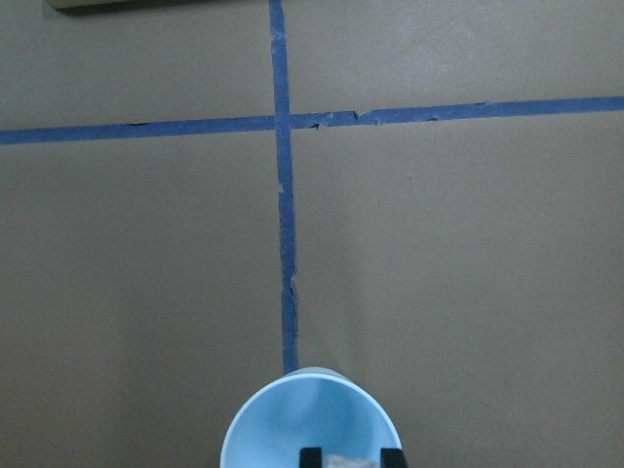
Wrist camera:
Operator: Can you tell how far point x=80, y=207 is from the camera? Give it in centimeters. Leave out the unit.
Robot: 29.2
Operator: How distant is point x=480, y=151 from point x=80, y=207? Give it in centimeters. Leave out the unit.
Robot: 26.0
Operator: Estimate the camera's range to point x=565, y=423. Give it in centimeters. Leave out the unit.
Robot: 26.6
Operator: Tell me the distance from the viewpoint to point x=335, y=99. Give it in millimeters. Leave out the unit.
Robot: 296
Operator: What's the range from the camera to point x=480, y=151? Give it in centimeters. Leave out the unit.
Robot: 28.9
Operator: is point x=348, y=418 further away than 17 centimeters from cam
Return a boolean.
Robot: true
